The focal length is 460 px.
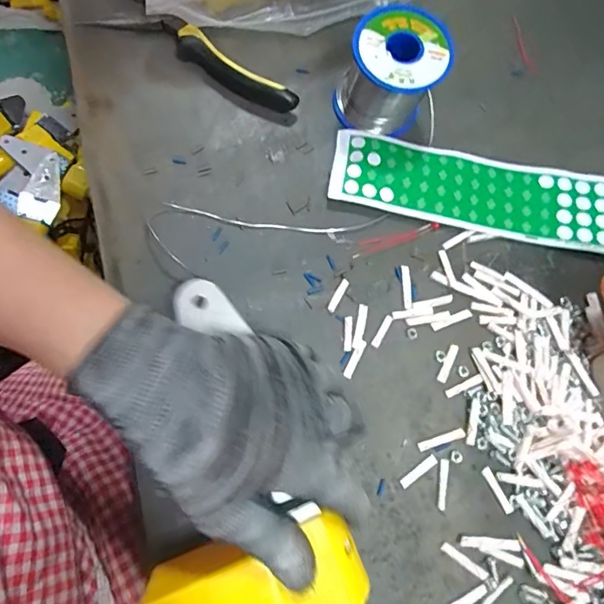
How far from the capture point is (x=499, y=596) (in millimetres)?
310

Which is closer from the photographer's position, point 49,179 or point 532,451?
point 532,451

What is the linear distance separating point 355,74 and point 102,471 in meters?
0.351

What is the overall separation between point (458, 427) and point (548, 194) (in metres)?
0.186

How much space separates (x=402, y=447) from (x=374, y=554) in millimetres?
65

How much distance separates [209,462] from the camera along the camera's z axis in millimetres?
202

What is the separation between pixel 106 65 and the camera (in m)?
0.339

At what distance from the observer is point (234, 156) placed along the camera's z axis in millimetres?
339

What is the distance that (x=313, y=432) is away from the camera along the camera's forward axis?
0.230m

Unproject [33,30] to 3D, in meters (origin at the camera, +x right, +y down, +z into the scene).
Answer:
(-0.791, -0.803, 1.214)

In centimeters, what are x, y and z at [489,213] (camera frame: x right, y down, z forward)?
(13.5, -6.7, 35.6)

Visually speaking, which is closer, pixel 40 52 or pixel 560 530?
pixel 560 530

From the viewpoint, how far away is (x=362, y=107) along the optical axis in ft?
1.128

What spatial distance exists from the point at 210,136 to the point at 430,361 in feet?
0.740

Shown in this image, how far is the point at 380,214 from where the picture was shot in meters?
0.343

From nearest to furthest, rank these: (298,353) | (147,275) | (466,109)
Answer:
1. (298,353)
2. (147,275)
3. (466,109)

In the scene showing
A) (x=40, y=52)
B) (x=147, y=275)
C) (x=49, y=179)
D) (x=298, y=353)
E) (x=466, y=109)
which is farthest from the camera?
(x=40, y=52)

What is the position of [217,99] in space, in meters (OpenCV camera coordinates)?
(-0.066, -0.158, 0.342)

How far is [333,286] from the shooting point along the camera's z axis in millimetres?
331

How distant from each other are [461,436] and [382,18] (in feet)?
0.917

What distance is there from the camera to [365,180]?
34.0 centimetres

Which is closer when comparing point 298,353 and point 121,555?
point 298,353

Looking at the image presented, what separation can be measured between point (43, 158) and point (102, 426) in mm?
680
